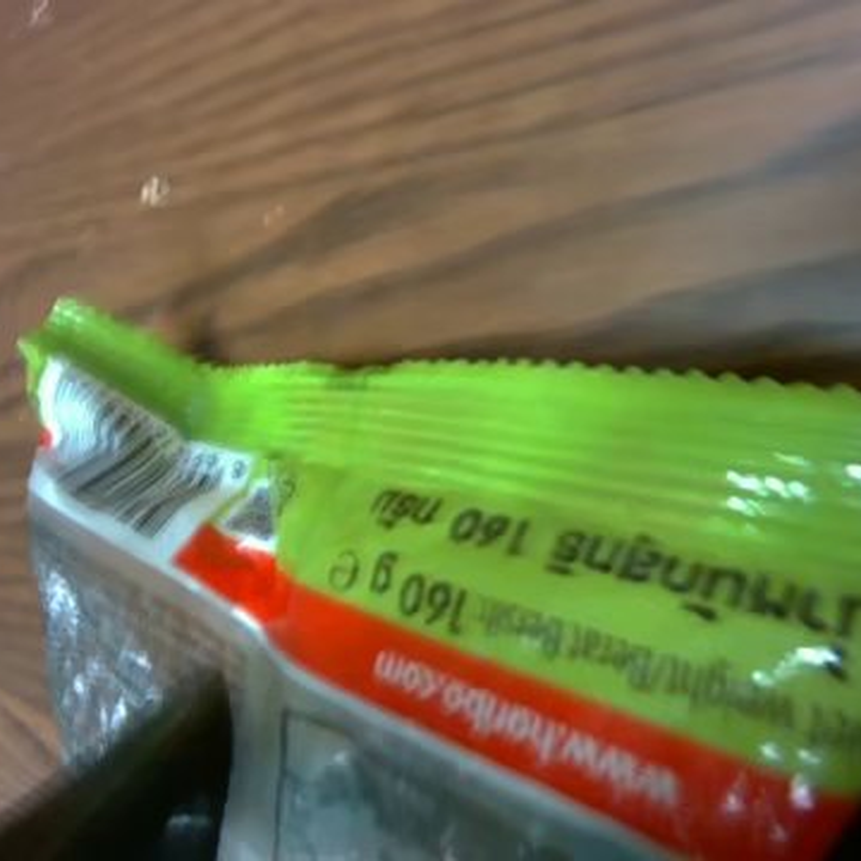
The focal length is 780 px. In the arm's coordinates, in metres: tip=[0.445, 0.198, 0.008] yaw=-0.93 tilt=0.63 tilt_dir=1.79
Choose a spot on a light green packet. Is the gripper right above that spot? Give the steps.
Light green packet: pixel (654, 582)
Going straight down, the gripper lands at: (450, 711)
Gap right in the image ≈ 0.025 m
Gap up in the image ≈ 0.023 m
Image right, in the arm's axes = (cos(yaw), sin(yaw)) = (cos(-0.93), sin(-0.93)) = (0.598, -0.802)
Image up, in the arm's axes = (-sin(yaw), cos(yaw)) = (0.802, 0.598)
Move = gap right × image right + gap up × image up = 0.025 × (0.598, -0.802) + 0.023 × (0.802, 0.598) = (0.033, -0.006) m
Target = tip + move = (0.445, 0.198) + (0.033, -0.006) = (0.478, 0.192) m
Length of the move = √(0.033² + (-0.006)²) = 0.034 m
Lined up (within 0.02 m)? 0.034 ≥ 0.02, so no
